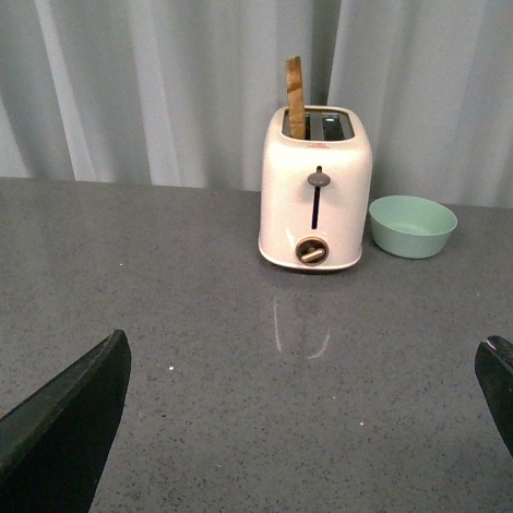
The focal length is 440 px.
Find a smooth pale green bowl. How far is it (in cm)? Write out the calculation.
Position in the image: (412, 237)
Endpoints: (371, 227), (454, 227)
Apparent size = 454 − 371 = 83 px
Actual size ≈ 11.4 cm
Distance = focal length × actual size ÷ apparent size = 440 × 11.4 ÷ 83 = 60.4 cm
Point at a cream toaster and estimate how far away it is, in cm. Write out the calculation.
Position in the image: (315, 182)
Endpoints: (262, 184), (368, 191)
Apparent size = √((368 − 262)² + (191 − 184)²) = 106 px
Actual size ≈ 12.3 cm
Distance = focal length × actual size ÷ apparent size = 440 × 12.3 ÷ 106 = 51.1 cm
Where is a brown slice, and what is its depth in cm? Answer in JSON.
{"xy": [294, 64], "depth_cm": 51.7}
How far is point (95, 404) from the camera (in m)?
0.083
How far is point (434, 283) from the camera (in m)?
0.550
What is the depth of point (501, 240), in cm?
64.8
